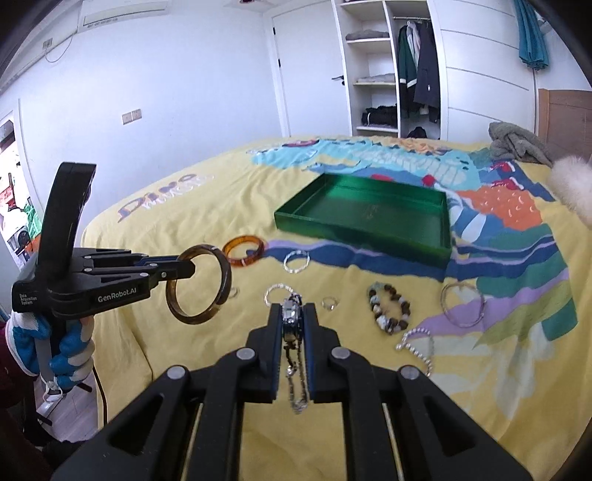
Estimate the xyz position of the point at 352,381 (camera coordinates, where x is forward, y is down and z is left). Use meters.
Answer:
(0.058, 0.040, -0.018)

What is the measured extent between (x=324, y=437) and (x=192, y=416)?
0.505ft

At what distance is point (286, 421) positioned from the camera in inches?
6.36

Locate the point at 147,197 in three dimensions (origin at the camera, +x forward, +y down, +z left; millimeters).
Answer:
(740, -202, 567)

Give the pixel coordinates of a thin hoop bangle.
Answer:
(463, 303)

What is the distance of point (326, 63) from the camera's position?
5.711ft

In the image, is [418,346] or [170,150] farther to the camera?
[170,150]

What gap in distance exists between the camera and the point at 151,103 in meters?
1.28

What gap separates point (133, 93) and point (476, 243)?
2127 mm

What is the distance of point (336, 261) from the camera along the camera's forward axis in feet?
1.07

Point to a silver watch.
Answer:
(291,315)

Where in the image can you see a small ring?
(329,302)

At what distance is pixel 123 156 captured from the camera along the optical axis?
127.2cm

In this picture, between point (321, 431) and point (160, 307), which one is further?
point (160, 307)

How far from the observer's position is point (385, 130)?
1468 millimetres

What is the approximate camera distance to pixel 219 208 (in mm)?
536

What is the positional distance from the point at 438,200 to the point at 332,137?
3.041 ft

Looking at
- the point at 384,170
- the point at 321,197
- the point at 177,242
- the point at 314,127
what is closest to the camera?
the point at 177,242

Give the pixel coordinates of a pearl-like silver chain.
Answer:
(418,344)

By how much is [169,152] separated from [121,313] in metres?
1.77

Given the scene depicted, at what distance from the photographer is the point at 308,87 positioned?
6.653 ft
